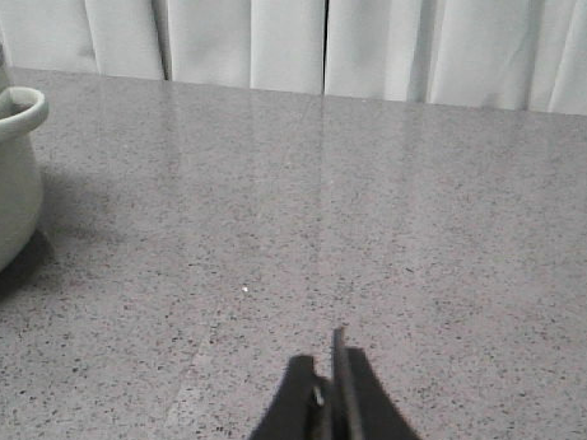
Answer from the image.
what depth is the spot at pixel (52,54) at Its depth is about 805 mm.
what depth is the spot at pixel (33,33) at Its depth is about 793 mm.
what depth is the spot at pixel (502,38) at Its depth is about 691 mm.
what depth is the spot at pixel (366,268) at Its depth is about 445 mm.
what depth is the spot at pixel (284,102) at Its depth is about 737 mm.
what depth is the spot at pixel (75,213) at Its depth is about 507 mm.
